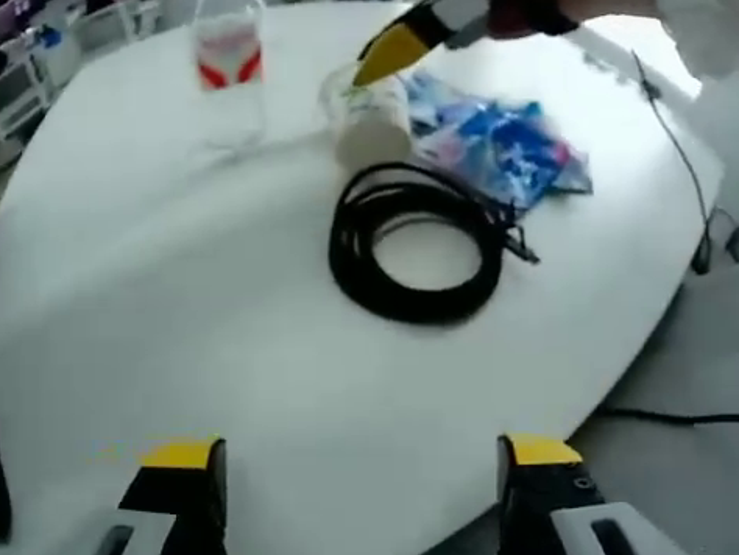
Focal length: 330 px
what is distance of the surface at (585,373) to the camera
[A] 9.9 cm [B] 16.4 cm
B
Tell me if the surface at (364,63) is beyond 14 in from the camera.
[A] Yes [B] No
B
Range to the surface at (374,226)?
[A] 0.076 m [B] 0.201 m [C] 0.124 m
B
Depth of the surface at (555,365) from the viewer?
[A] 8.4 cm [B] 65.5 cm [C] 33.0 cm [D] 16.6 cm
D
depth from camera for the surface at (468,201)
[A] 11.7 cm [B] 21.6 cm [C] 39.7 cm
B
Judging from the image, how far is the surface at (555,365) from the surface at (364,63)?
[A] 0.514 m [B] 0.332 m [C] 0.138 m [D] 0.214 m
D
